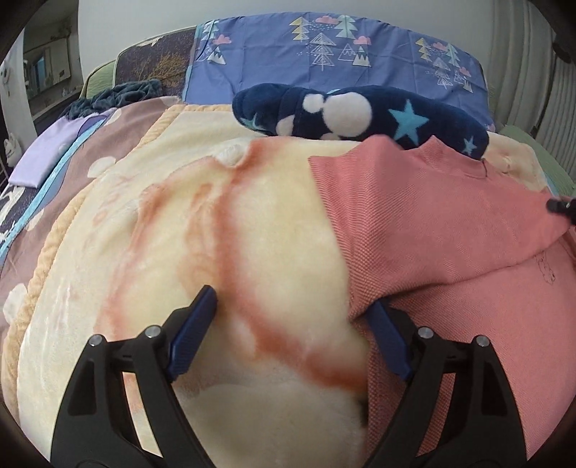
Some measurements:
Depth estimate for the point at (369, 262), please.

Maybe 0.117 metres.

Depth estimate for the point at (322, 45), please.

Maybe 0.671 metres.

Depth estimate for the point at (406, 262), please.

Maybe 0.118 metres.

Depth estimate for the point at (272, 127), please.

Maybe 0.284 metres.

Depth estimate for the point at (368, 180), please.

Maybe 0.153 metres.

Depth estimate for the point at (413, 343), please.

Maybe 0.067 metres.

